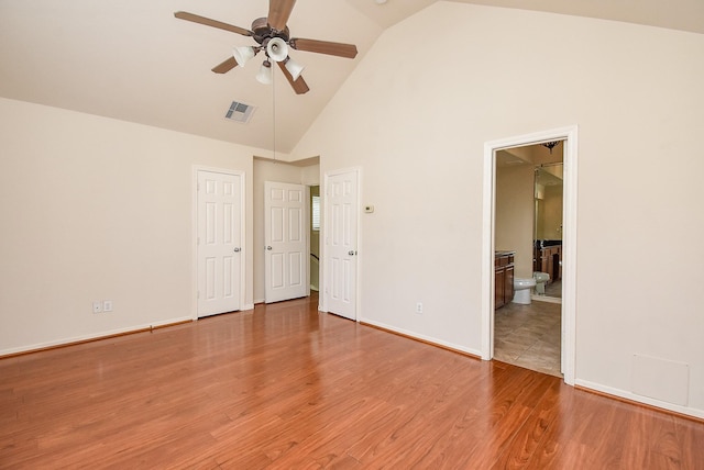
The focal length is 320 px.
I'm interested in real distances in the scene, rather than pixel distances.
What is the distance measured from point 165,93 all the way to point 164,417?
3.43 meters

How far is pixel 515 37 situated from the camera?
3021mm

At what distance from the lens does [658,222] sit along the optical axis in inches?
93.4

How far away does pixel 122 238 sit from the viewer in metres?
4.00

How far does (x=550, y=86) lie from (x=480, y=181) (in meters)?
0.99

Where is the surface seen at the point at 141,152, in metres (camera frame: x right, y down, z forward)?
(-2.70, -1.06, 4.12)

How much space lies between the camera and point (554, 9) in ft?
8.86

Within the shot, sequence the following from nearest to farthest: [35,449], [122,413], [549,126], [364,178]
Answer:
[35,449]
[122,413]
[549,126]
[364,178]

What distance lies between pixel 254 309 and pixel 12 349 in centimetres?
272

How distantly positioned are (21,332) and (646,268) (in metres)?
5.84

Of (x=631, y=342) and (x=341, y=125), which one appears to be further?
(x=341, y=125)

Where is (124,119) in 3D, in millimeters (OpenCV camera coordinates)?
(-2787, -1424, 3947)

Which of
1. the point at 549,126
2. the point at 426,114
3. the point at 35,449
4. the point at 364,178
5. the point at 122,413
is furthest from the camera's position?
the point at 364,178

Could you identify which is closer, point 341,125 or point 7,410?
point 7,410

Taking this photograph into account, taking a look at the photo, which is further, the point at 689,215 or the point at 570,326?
the point at 570,326

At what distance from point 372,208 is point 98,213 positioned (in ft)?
10.9

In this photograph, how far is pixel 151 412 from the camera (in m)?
2.34

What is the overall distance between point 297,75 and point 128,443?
2.85m

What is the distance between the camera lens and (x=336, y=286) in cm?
489

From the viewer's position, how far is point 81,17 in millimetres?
2789

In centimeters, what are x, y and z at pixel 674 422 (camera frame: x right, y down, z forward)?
(221, 129, 221)

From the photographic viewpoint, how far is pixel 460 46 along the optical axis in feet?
11.2

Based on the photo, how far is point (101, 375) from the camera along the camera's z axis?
2.94 meters
